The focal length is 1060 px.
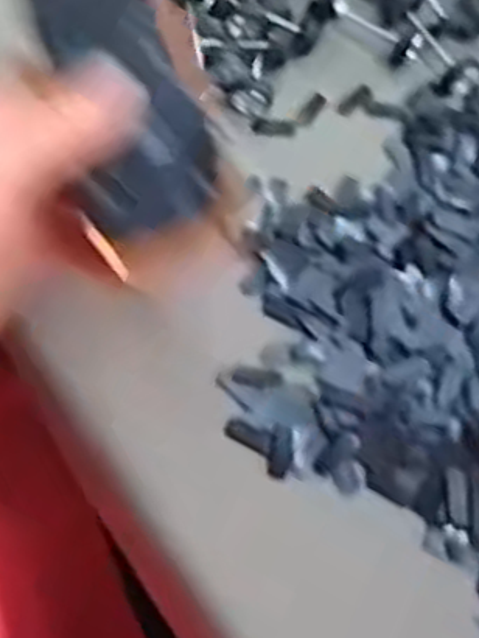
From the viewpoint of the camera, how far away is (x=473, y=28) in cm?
49.5

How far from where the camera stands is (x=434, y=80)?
48.4 centimetres

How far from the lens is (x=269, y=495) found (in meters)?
0.419

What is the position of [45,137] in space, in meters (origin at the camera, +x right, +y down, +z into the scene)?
(-0.063, -0.059, 0.341)

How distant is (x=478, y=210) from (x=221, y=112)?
118 mm

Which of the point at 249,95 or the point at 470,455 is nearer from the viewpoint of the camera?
the point at 470,455

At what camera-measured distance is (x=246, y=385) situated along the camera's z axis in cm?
43.0

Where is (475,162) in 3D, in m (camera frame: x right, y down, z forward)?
(0.103, -0.069, 0.471)

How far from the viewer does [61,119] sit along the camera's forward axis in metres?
0.342

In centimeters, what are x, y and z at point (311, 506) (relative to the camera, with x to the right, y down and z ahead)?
(2.7, 7.0, 41.9)

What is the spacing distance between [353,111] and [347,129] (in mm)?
12

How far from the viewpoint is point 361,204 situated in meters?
0.459

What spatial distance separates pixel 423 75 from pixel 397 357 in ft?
0.452

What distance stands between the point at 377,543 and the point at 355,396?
0.180 feet

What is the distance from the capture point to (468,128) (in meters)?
0.480

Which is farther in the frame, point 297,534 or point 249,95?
point 249,95

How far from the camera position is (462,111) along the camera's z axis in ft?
1.593

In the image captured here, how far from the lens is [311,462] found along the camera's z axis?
0.421 meters

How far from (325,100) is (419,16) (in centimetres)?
6.3

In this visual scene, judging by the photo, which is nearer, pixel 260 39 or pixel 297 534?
pixel 297 534

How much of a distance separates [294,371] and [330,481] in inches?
1.73
